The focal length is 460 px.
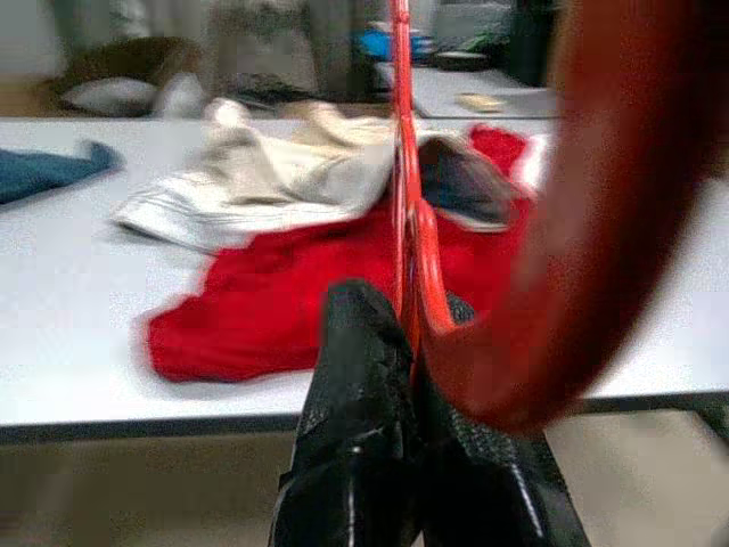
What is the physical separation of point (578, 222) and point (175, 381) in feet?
0.87

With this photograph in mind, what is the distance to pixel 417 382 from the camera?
7.0cm

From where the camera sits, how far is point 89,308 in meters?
0.33

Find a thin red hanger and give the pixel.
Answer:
(402,184)

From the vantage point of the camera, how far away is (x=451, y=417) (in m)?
0.07

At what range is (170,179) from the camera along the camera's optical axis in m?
0.45

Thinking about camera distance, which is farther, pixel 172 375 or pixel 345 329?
pixel 172 375

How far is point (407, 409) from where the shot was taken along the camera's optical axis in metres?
0.07

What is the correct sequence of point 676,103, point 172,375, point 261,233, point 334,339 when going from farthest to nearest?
point 261,233, point 172,375, point 334,339, point 676,103

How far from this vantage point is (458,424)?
0.216ft

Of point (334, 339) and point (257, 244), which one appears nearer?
point (334, 339)

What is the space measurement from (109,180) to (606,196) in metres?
0.61

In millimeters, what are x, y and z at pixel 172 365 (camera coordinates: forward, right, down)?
(265, -110, 54)

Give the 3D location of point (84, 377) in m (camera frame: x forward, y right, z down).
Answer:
(0.273, -0.165, 0.063)

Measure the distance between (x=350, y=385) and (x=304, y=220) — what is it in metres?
0.33

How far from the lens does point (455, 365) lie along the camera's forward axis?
0.07 meters

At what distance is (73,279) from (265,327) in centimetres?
19.1

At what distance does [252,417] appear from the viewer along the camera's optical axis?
0.25 m
